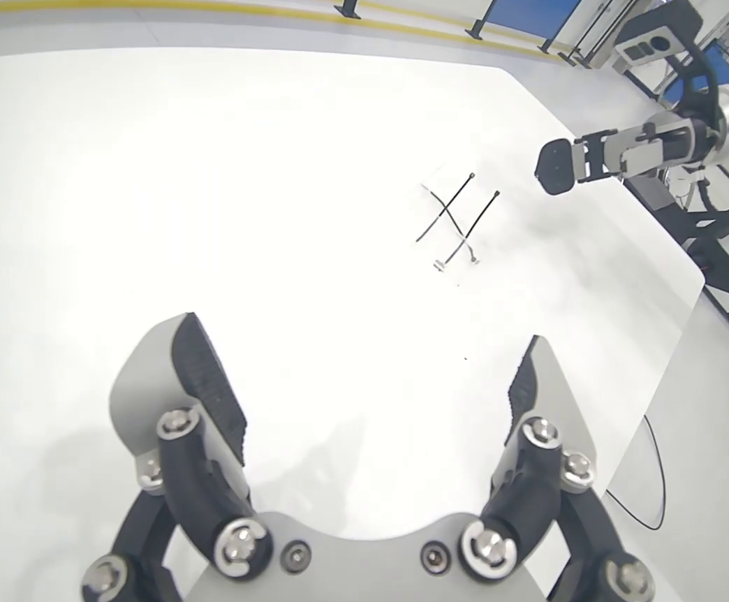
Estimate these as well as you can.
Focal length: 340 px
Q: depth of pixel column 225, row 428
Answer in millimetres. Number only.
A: 88
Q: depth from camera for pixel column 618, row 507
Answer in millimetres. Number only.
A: 972
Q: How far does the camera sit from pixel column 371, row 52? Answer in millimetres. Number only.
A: 1996
